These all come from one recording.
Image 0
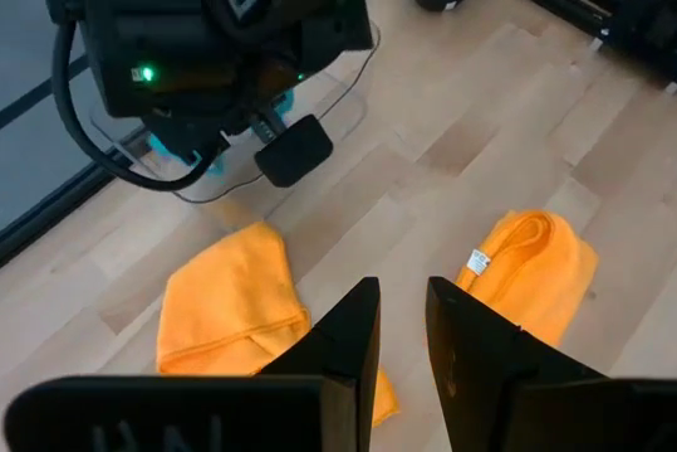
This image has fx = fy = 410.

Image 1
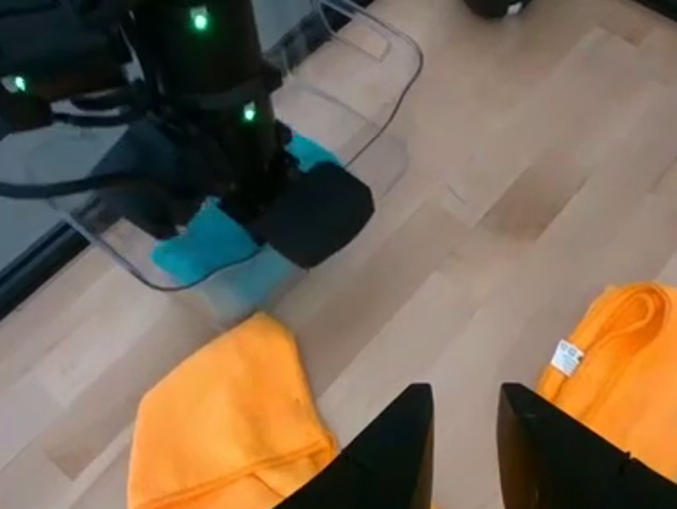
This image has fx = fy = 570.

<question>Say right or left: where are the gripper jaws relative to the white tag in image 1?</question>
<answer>left</answer>
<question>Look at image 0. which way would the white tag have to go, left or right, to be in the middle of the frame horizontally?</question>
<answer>left</answer>
